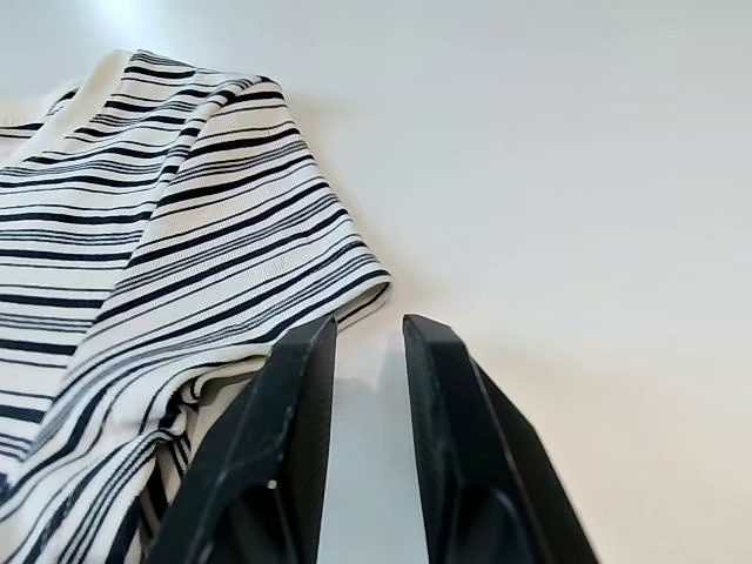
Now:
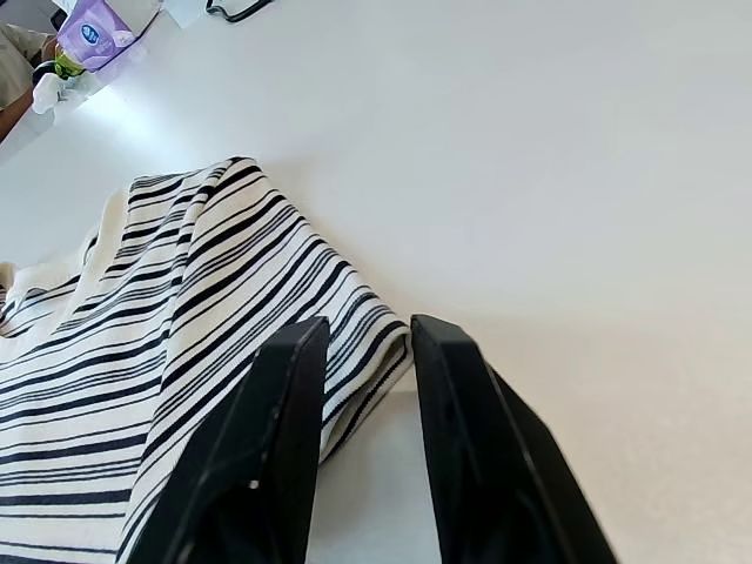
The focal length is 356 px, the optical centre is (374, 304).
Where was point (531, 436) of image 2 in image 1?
on the gripper
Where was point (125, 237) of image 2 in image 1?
[108, 104]
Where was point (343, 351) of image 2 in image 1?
[325, 281]
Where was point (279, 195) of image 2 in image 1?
[294, 128]
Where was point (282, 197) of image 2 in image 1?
[297, 131]
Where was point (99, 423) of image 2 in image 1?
[41, 278]
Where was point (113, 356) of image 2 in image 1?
[69, 218]
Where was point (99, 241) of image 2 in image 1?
[77, 97]
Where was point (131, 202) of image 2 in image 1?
[127, 71]
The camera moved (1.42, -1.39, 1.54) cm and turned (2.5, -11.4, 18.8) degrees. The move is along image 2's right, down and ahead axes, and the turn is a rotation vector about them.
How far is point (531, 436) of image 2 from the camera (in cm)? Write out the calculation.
Same point in image 1: it moves with the camera, so can't triangulate
Depth ≈ 6.1 cm
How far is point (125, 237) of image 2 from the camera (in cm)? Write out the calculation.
Same point in image 1: (108, 104)
Lens distortion: small
Without the rotation = (108, 104) rotated by (-2.5, 11.4, -18.8) degrees = (169, 219)
Disparity in x = 169 - 125 = 44 px
Pixels from centre = 169 - 374 = -205 px
Depth = (focal length × move right - pixels from centre × move ahead) / disparity = (356 × 1.42 - (-205) × 1.54) / 44 = (505.52 - (-315.7)) / 44 = 821.22 / 44 = 18.7 cm
